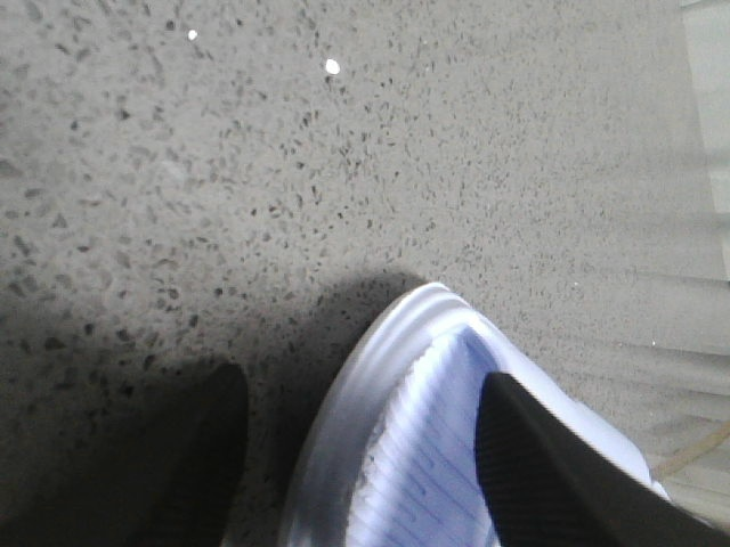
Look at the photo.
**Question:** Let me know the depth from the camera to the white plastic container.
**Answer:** 5.3 in.

